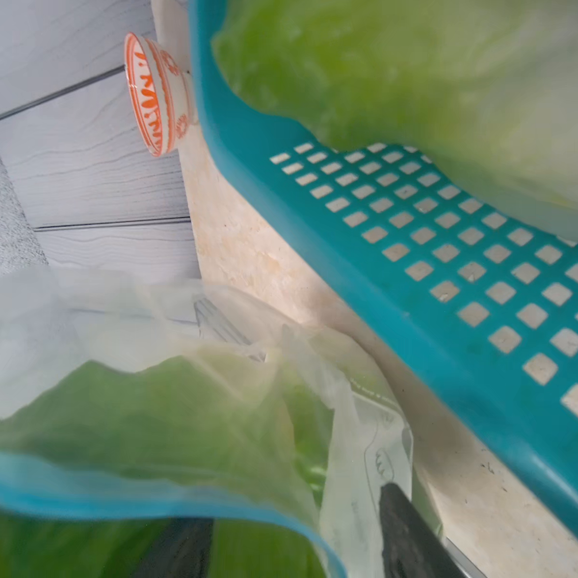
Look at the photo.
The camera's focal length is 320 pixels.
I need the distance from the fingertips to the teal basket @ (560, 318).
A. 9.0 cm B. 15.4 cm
A
